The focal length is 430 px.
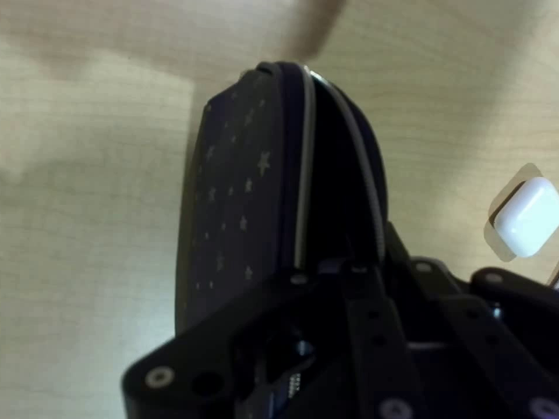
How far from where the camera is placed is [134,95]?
22.0cm

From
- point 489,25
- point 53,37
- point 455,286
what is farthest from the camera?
point 489,25

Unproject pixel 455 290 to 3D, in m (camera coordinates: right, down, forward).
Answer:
(0.047, 0.022, 0.112)

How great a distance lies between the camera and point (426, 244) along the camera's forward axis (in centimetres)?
29.4

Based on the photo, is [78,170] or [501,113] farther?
[501,113]

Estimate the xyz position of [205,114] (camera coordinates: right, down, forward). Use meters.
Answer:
(-0.039, -0.050, 0.229)

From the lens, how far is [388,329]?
0.301 ft

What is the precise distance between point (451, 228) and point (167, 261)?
0.193 m

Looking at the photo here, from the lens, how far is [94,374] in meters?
0.242

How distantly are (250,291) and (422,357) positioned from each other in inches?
1.84

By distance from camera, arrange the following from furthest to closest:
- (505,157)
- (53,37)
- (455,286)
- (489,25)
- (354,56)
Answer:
(505,157), (489,25), (354,56), (53,37), (455,286)

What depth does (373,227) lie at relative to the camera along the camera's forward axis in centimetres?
14.0

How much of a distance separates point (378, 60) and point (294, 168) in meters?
0.146

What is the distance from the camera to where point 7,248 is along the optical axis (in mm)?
217

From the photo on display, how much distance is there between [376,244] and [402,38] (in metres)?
0.172

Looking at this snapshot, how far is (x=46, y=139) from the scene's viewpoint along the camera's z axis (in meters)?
0.212

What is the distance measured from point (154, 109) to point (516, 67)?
0.239 metres

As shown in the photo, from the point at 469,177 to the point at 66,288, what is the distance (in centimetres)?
26.1

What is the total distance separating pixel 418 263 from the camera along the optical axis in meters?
0.130

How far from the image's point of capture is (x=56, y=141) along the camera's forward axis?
21.3 centimetres

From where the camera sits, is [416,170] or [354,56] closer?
[354,56]

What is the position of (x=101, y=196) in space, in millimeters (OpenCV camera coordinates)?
(-92, -6, 224)

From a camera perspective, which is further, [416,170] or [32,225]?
[416,170]
